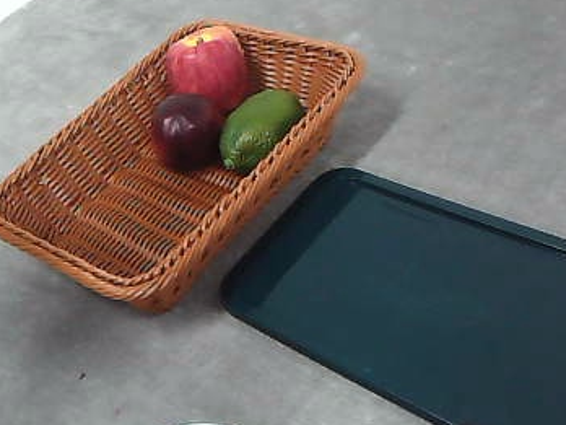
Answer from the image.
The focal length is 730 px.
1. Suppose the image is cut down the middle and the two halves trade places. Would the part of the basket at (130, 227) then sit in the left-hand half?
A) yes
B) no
B) no
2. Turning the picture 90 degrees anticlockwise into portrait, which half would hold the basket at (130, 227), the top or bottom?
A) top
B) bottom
B) bottom
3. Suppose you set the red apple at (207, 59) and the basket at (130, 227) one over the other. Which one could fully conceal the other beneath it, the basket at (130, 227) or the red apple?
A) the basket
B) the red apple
A) the basket
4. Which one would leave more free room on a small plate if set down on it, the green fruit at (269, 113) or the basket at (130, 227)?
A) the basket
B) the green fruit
B) the green fruit
